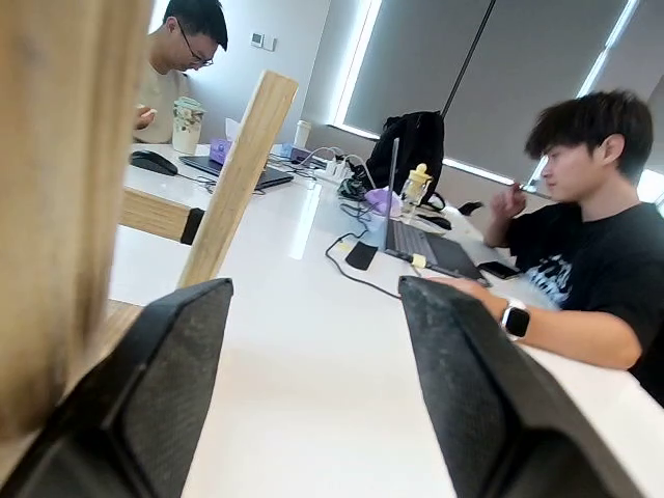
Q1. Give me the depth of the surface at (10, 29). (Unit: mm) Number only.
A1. 36

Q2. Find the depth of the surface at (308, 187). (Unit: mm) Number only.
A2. 1022

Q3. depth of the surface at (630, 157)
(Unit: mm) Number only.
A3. 654

